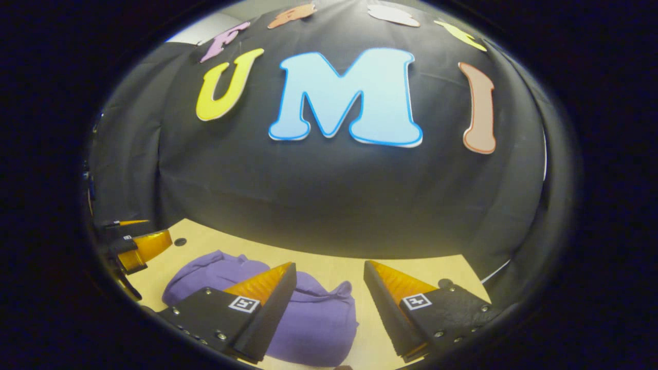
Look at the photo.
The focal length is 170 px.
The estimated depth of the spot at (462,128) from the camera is twenty-seven centimetres.
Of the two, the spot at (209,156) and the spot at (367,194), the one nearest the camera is the spot at (367,194).
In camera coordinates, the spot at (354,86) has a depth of twenty-nine centimetres.
